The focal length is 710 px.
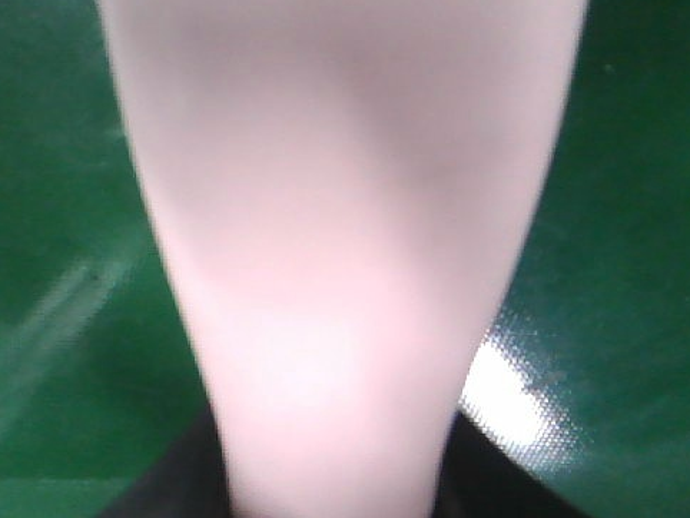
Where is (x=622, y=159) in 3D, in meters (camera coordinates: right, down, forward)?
(0.046, -0.017, 0.120)

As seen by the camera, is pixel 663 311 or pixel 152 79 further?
pixel 663 311

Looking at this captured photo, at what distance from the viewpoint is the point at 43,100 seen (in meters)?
0.118

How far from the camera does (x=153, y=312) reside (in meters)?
0.138

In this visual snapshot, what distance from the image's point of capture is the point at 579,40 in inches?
4.57

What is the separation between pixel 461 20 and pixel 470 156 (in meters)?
0.014

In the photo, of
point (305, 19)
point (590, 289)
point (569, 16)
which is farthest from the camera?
point (590, 289)

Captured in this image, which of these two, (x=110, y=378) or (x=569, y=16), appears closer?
(x=569, y=16)

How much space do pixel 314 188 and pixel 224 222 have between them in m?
0.010

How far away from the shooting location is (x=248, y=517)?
81mm

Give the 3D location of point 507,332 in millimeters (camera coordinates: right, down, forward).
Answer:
(31, 14, 138)

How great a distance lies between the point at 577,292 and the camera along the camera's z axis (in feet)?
0.436

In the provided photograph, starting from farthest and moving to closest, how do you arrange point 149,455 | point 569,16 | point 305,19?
1. point 149,455
2. point 569,16
3. point 305,19

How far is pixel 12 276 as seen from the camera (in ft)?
0.442

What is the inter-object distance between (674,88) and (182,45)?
83 millimetres

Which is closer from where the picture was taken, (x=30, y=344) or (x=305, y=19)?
(x=305, y=19)

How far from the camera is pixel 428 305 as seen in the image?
0.075 meters

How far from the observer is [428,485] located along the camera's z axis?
0.083 metres

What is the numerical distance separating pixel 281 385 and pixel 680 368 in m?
0.097

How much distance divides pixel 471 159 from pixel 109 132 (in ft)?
0.235

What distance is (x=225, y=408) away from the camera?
3.07 inches

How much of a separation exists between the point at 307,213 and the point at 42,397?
104 millimetres

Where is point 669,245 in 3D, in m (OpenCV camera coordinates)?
(0.057, -0.002, 0.128)
